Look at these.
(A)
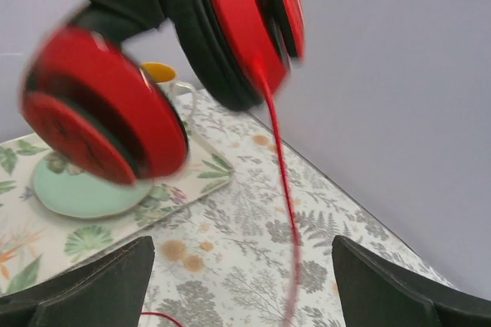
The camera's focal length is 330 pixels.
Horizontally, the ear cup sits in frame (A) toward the left.
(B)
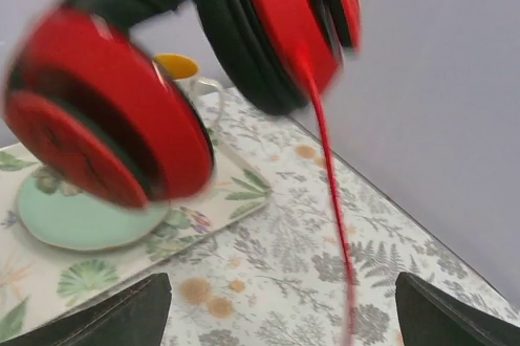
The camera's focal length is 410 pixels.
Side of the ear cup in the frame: left.
